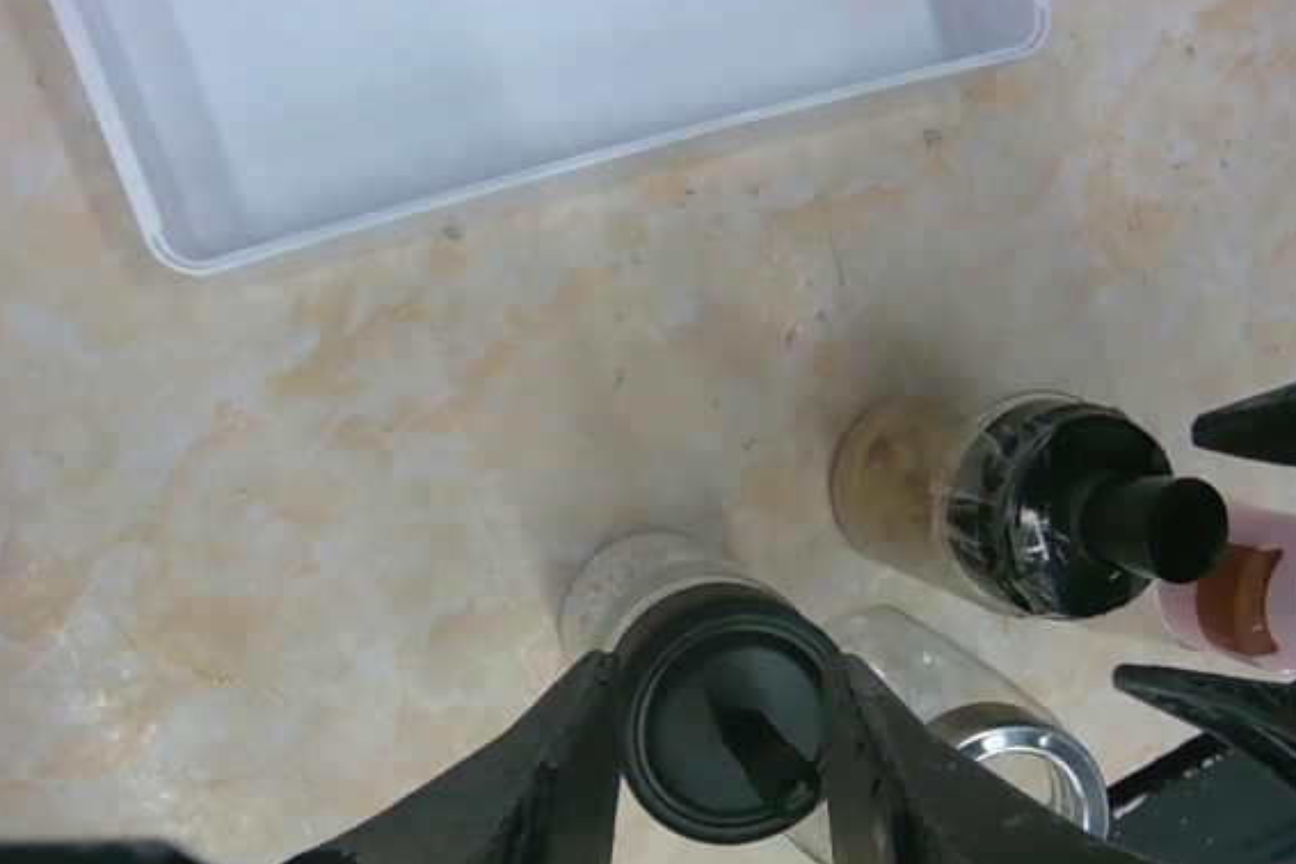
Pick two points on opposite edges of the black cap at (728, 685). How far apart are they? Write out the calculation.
True span ≈ 6.3 cm
Edge pixels: (728, 584), (728, 842)
Span in pixels = 842 - 584 = 258 px
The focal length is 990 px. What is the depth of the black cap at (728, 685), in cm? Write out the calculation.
Distance = focal length * true span / span in pixels = 990 * 6.3 / 258 = 24.2 cm
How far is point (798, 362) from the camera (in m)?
0.344
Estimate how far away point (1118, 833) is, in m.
0.411
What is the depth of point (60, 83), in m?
0.274
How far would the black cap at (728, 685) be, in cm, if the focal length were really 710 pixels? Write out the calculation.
Distance = focal length * true span / span in pixels = 710 * 6.3 / 258 = 17.3 cm
